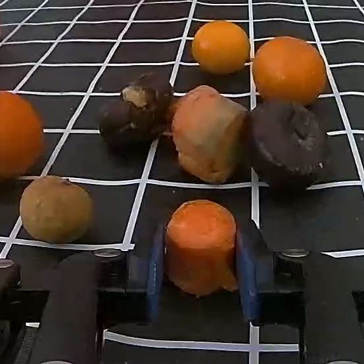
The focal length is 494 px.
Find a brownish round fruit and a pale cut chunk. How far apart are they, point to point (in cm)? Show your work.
Brownish round fruit: pixel (56, 209), depth ~ 15.9 cm
Pale cut chunk: pixel (209, 141), depth ~ 18.4 cm
Offset in the image plane ~ 5.6 cm
Depth offset = 18.4 - 15.9 = 2.5 cm
Total distance = sqrt(offset in the image plane**2 + depth offset**2) = sqrt(5.6**2 + 2.5**2) = 6.1 cm
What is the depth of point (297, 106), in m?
0.196
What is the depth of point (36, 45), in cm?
33.4
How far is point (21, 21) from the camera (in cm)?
37.8
